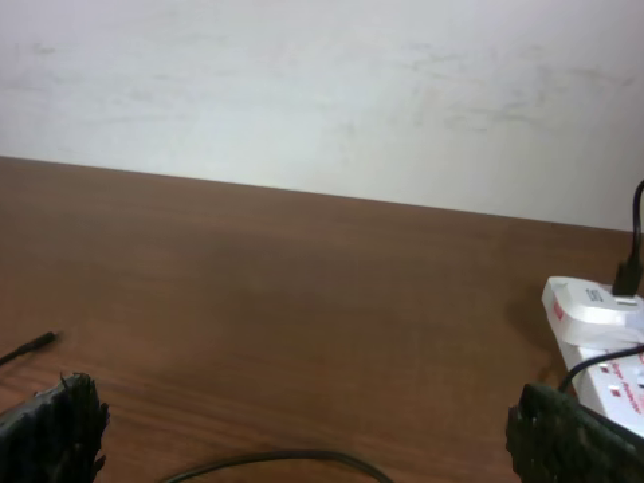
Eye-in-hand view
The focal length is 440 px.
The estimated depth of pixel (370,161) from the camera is 60 centimetres.
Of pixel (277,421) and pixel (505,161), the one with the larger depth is pixel (505,161).
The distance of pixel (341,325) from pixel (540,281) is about 23 centimetres.
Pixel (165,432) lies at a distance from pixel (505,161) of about 50 centimetres.
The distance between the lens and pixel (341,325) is 38 centimetres.
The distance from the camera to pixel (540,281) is 46 centimetres.
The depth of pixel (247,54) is 57 centimetres.
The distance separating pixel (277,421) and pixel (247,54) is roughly 46 centimetres.
